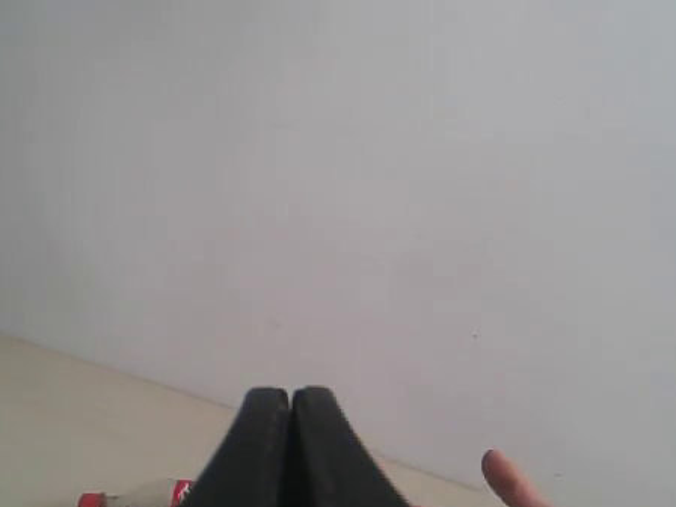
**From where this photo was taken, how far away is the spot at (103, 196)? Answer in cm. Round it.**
96

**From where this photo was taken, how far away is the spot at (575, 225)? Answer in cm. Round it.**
70

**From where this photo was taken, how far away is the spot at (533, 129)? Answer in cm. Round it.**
70

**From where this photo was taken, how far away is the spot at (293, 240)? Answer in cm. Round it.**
84

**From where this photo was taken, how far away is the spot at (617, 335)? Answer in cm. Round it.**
71

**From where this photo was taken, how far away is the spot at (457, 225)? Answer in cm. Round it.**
75

